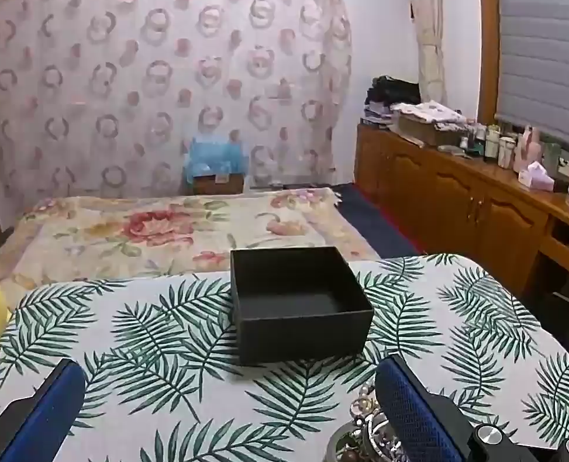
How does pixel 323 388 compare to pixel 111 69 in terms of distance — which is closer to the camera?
pixel 323 388

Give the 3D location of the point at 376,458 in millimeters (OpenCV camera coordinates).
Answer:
(72, 160, 216)

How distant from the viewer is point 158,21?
1750mm

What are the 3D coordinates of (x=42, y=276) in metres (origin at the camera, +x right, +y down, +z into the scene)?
(-0.668, 0.120, 0.833)

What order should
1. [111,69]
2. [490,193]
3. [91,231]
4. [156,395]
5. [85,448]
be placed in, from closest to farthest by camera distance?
[85,448]
[156,395]
[91,231]
[490,193]
[111,69]

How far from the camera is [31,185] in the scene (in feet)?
6.036

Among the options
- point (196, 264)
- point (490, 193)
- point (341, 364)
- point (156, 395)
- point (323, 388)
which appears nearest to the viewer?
point (156, 395)

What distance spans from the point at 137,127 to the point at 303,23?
121.9 cm

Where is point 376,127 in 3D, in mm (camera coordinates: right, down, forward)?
(616, -678, 2258)

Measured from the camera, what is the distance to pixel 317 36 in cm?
205.6

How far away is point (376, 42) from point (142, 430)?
2558 millimetres

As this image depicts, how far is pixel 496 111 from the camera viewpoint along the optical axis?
5.800 feet

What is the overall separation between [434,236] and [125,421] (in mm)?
1787

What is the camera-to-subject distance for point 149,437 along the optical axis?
0.237 meters

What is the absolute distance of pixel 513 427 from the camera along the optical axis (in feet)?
0.844

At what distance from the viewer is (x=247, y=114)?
2159mm

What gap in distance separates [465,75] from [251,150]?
1.459 metres

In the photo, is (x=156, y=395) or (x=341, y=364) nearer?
(x=156, y=395)

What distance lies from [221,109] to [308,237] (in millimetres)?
1244

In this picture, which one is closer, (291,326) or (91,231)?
(291,326)

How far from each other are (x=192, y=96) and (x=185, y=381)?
2.014 meters

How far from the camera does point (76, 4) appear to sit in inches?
59.93

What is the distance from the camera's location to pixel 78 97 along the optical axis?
1.757 meters
